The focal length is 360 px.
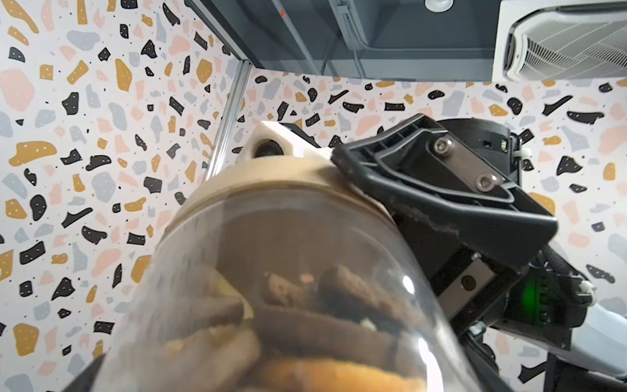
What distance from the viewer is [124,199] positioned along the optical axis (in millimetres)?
766

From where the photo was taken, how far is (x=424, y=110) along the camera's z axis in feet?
2.93

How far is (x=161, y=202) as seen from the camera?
0.86 m

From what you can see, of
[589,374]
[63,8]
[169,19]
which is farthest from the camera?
[169,19]

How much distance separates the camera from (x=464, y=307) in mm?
157

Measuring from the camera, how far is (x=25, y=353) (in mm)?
631

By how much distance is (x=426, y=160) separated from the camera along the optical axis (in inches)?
5.54

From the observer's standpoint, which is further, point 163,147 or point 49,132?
point 163,147

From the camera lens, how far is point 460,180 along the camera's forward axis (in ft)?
0.45

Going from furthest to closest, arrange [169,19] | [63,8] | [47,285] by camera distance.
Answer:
[169,19] > [47,285] > [63,8]

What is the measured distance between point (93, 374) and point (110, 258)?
787 mm

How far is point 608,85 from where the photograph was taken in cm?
76.6

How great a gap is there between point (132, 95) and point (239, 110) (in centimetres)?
33.6

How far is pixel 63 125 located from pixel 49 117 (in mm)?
29

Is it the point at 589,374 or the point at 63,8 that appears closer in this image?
the point at 589,374

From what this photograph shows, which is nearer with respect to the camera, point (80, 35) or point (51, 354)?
point (80, 35)

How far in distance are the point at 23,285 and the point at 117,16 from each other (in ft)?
1.65

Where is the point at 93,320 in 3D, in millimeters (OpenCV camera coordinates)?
(-461, 242, 745)

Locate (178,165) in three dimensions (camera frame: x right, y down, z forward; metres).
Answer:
(-0.344, -0.073, 0.892)

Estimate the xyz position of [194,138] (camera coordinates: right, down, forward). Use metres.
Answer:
(-0.317, -0.143, 0.926)

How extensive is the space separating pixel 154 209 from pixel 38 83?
0.35 m

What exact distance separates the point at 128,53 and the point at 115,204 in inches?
11.84

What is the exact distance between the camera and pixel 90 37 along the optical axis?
25.23 inches
